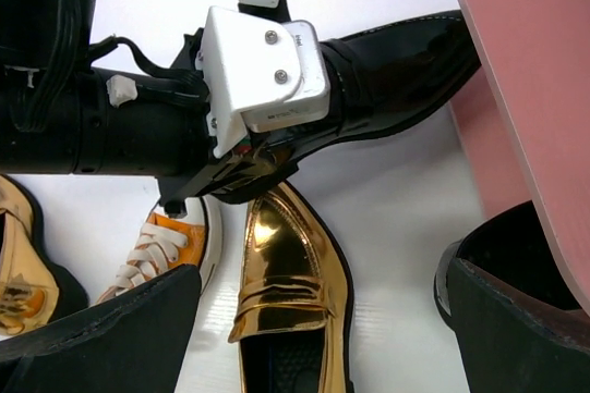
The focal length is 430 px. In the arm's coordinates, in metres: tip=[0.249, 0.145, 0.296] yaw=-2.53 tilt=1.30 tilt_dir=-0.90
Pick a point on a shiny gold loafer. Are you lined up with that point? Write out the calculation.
Shiny gold loafer: pixel (297, 297)
Where the gripper would land, going straight down: (402, 354)
Error right in the picture: about -0.075 m
Error up in the picture: about 0.041 m
Picture right, in the arm's axes = (cos(yaw), sin(yaw)) = (cos(-2.53), sin(-2.53)) = (-0.819, -0.574)
Picture up, in the arm's axes = (-sin(yaw), cos(yaw)) = (0.574, -0.819)
Move = error right * picture right + error up * picture up = -0.075 * (-0.819, -0.574) + 0.041 * (0.574, -0.819) = (0.085, 0.009) m
Goal = tip + move = (0.249, 0.145) + (0.085, 0.009) = (0.334, 0.154) m
Distance to move = sqrt(0.085^2 + 0.009^2) = 0.085 m
Lined up (within 0.02 m)? 0.085 >= 0.02, so no
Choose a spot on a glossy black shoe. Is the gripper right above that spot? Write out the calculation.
Glossy black shoe: pixel (394, 72)
Where the gripper would land, going straight down: (402, 354)
Error right in the picture: about 0.023 m
Error up in the picture: about 0.200 m
Picture right, in the arm's axes = (cos(yaw), sin(yaw)) = (cos(-2.53), sin(-2.53)) = (-0.819, -0.574)
Picture up, in the arm's axes = (-sin(yaw), cos(yaw)) = (0.574, -0.819)
Move = error right * picture right + error up * picture up = 0.023 * (-0.819, -0.574) + 0.200 * (0.574, -0.819) = (0.096, -0.177) m
Goal = tip + move = (0.249, 0.145) + (0.096, -0.177) = (0.345, -0.032) m
Distance to move = sqrt(0.096^2 + (-0.177)^2) = 0.201 m
Lined up (within 0.02 m)? 0.201 >= 0.02, so no
